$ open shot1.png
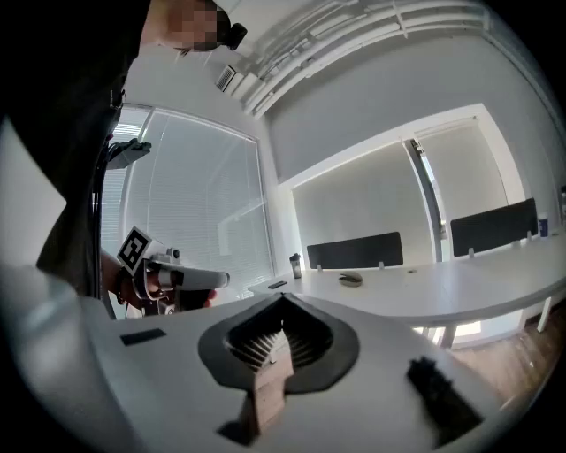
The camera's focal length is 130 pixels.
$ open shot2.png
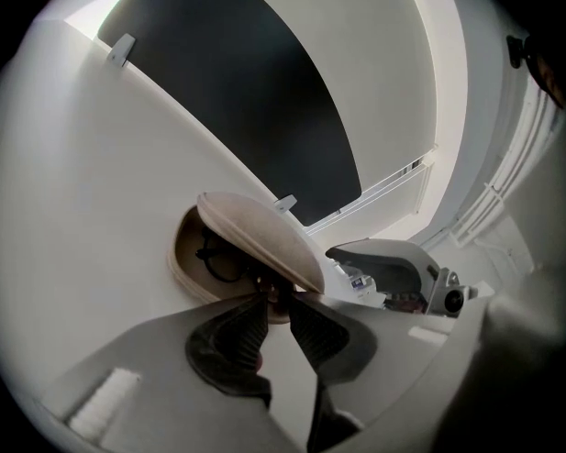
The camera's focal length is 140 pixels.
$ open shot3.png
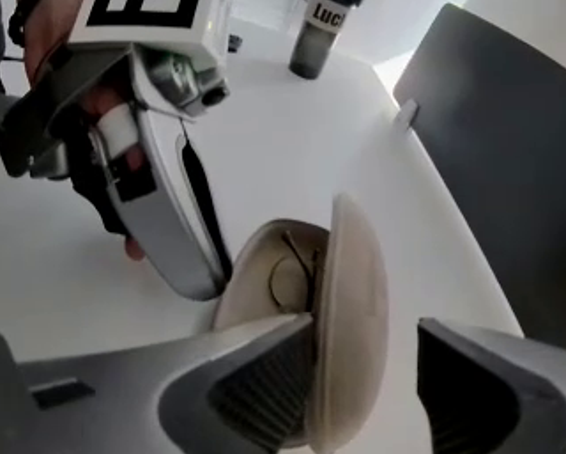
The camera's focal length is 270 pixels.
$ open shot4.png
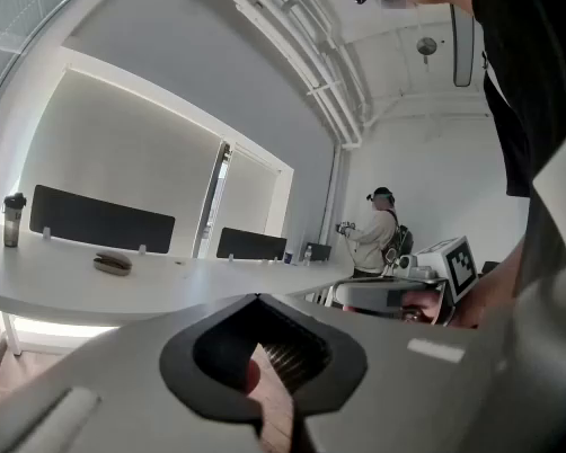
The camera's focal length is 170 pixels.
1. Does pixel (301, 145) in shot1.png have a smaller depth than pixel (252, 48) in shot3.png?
no
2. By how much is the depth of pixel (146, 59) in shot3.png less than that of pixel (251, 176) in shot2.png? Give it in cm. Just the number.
21.0
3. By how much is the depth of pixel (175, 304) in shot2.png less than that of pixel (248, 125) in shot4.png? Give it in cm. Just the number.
125.1
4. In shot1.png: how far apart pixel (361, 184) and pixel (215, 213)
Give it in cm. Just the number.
132.1
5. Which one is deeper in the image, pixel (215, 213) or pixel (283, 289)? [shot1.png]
pixel (215, 213)
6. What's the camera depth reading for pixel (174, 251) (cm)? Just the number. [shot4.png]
112.5
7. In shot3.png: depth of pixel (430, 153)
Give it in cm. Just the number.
38.9
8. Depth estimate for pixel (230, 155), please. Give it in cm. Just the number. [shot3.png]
31.4
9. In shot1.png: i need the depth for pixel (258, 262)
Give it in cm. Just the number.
120.0
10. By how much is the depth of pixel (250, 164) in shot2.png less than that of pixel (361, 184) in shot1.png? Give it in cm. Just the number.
82.7
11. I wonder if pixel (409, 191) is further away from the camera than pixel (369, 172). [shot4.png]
no
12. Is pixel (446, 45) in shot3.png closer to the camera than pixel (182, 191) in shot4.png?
yes
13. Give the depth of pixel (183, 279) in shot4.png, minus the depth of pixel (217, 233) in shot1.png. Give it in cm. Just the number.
-31.8
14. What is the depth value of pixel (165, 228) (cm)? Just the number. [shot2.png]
10.6
